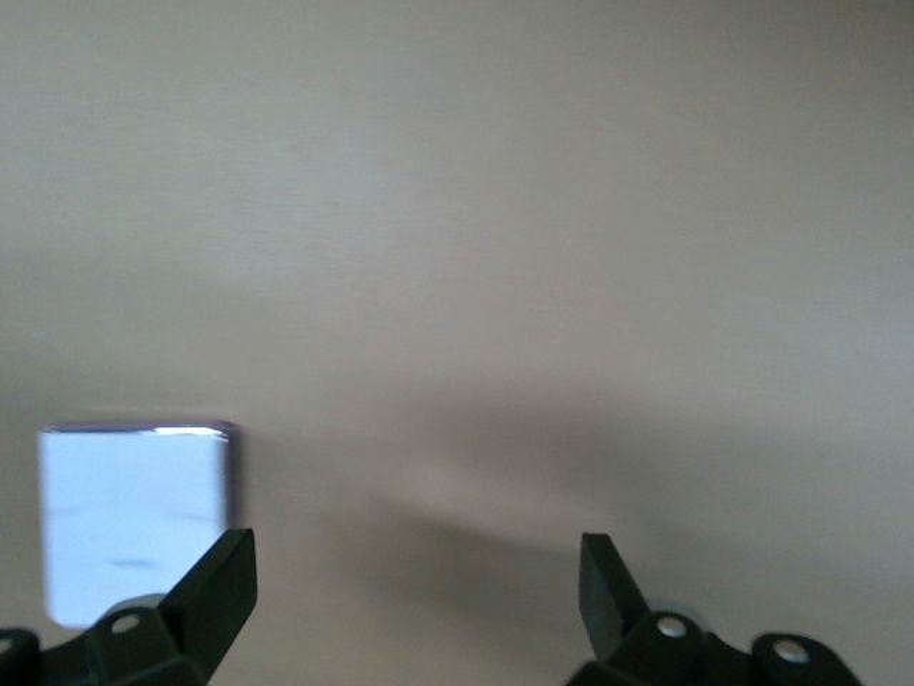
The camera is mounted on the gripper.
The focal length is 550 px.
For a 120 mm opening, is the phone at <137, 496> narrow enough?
yes
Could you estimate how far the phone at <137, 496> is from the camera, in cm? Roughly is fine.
It's about 23 cm away.
